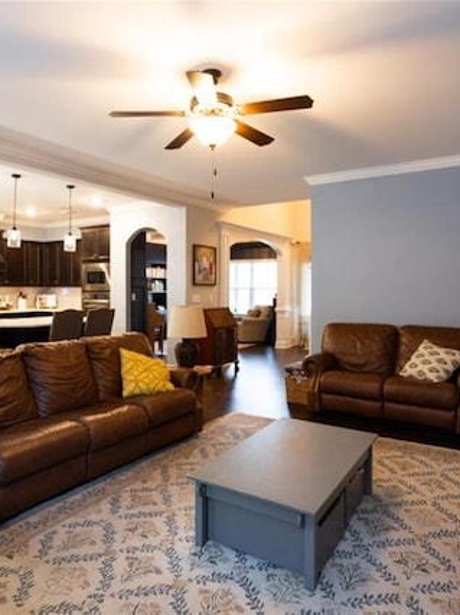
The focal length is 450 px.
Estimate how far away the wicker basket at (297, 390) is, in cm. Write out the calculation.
Edge pixels: (298, 375), (298, 405)
Real size ≈ 34.4 cm
Apparent size = 405 - 375 = 30 px
Depth = focal length · real size / apparent size = 450 · 34.4 / 30 = 516.0 cm
